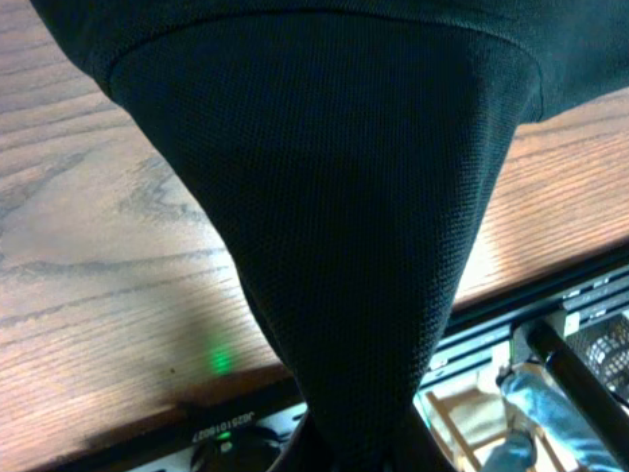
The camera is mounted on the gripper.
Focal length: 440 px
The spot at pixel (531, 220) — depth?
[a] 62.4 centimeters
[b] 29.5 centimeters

[b]

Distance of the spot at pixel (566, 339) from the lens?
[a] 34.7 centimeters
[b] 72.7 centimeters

[a]

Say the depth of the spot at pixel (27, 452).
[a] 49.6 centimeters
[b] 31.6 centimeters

[b]

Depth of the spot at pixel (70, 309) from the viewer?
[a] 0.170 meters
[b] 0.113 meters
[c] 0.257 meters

[c]

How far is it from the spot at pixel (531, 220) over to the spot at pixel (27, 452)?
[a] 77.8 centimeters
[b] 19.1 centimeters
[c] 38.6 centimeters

[c]

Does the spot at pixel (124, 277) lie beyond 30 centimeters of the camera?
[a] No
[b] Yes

[a]

